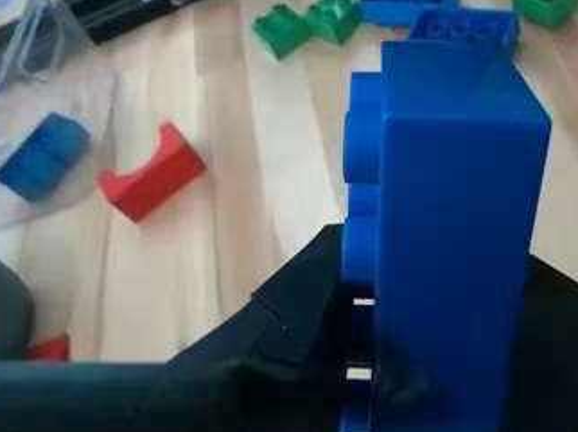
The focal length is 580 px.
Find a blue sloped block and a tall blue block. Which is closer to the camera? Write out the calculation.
Blue sloped block: pixel (446, 24), depth: about 37.5 cm
Tall blue block: pixel (465, 122), depth: about 6.0 cm
Comparison: 6.0 < 37.5
Answer: tall blue block
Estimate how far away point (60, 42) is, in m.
0.474
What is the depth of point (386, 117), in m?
0.060
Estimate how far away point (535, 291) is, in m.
0.076
